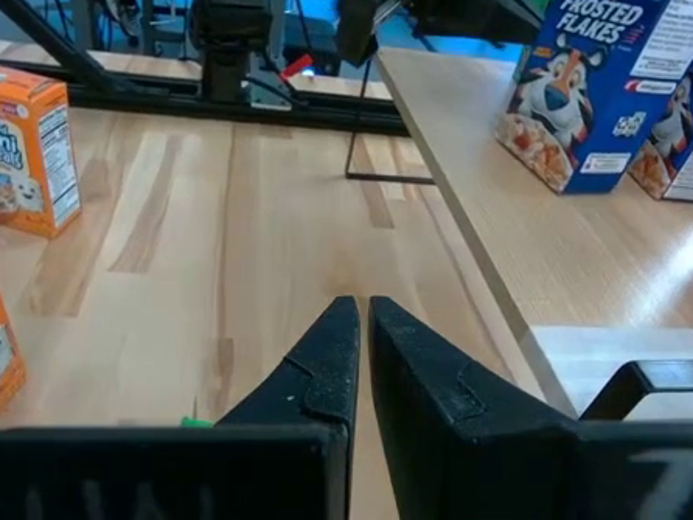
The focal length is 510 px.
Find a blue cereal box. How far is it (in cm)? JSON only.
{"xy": [633, 14], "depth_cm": 24.7}
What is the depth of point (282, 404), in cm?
6.3
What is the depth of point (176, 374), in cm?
33.4
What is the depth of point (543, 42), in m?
0.291
